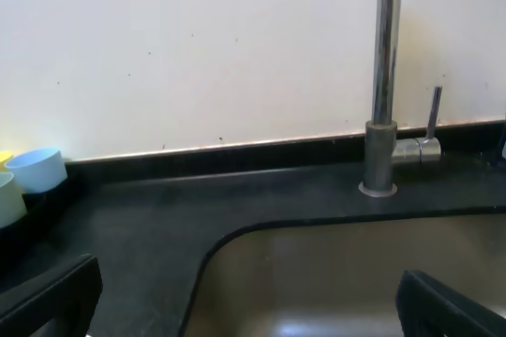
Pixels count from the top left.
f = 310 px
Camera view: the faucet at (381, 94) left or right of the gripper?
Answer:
To grasp the faucet at (381, 94), the jaws have to slide right.
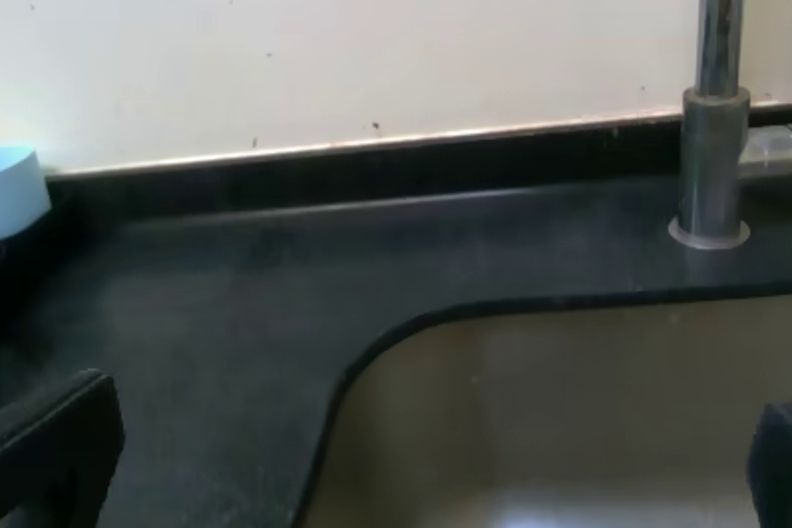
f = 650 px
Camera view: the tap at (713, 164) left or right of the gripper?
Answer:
To grasp the tap at (713, 164), the jaws have to slide right.
